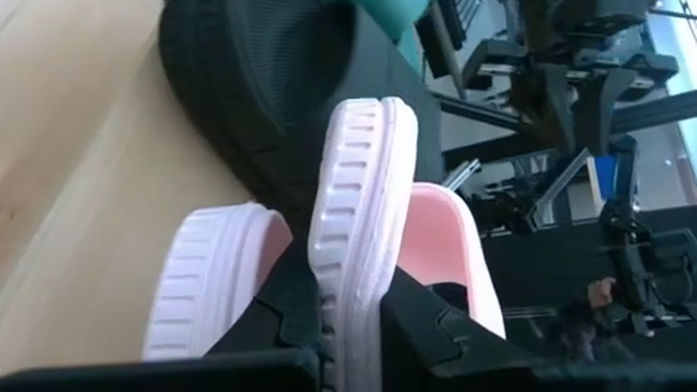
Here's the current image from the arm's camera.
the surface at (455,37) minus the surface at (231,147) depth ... 32 inches
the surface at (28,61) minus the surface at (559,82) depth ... -6 inches
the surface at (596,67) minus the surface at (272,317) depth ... 15 inches
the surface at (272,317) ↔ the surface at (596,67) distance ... 18 inches
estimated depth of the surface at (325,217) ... 3 inches
